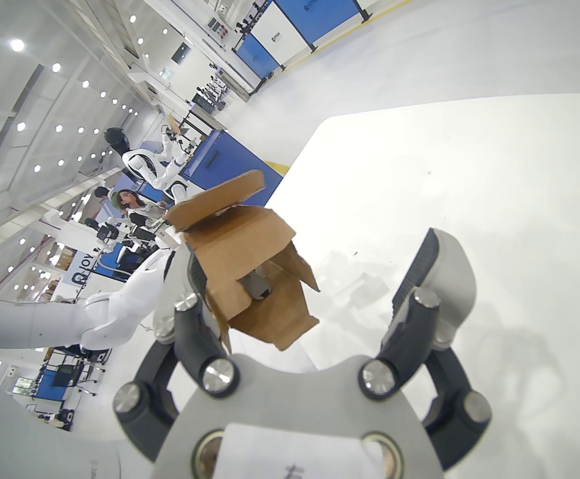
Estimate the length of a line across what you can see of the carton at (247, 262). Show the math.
Physical span: about 14.7 cm
Edges: (214, 187), (285, 348)
Span in pixels = sqrt((285 - 214)^2 + (348 - 187)^2) = 176 px
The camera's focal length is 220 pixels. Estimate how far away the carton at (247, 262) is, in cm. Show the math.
Distance from the camera = focal length * physical span / span in pixels = 220 * 14.7 / 176 = 18.4 cm
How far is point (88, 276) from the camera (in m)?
4.004
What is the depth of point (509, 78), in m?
1.100
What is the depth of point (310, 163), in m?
0.730
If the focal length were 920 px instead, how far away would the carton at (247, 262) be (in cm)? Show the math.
Distance from the camera = focal length * physical span / span in pixels = 920 * 14.7 / 176 = 76.8 cm
